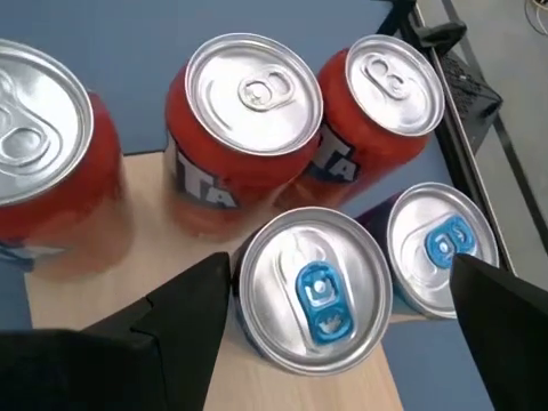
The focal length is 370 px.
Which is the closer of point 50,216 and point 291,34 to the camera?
point 50,216

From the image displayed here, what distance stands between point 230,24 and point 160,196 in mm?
202

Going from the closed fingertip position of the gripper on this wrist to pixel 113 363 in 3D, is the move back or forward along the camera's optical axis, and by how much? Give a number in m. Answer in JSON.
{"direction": "back", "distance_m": 0.051}

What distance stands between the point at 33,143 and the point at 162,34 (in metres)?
0.25

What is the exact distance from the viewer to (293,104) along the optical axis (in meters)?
0.15

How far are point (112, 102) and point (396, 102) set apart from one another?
0.23 meters

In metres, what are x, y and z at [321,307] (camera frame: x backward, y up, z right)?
(-0.114, -0.032, 0.015)

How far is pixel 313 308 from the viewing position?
0.11 m

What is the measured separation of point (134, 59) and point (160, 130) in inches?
2.66

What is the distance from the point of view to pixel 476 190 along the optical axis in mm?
368

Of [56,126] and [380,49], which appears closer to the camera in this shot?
[56,126]

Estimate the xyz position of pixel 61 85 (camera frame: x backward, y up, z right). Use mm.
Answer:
(-125, 39, -68)

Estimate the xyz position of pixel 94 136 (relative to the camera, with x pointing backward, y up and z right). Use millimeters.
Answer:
(-126, 23, -58)

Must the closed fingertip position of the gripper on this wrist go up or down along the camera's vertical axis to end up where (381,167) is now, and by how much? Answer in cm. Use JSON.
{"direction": "up", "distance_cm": 3.8}

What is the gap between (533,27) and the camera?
6.840 ft

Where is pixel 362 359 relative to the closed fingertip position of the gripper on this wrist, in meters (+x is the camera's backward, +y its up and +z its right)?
(-0.005, -0.029, 0.006)

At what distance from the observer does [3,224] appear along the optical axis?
0.12 metres

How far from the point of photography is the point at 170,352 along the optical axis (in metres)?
0.07

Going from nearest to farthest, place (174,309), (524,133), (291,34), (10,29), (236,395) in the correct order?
1. (174,309)
2. (236,395)
3. (10,29)
4. (291,34)
5. (524,133)

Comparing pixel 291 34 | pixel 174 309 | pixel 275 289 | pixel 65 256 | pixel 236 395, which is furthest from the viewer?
pixel 291 34

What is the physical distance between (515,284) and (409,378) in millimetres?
256

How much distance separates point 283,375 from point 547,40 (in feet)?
8.99

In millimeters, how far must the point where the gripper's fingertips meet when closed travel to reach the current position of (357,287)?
16

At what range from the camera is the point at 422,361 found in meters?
0.30

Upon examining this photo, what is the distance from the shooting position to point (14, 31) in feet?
0.96

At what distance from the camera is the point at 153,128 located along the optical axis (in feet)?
0.98

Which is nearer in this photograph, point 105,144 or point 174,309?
point 174,309
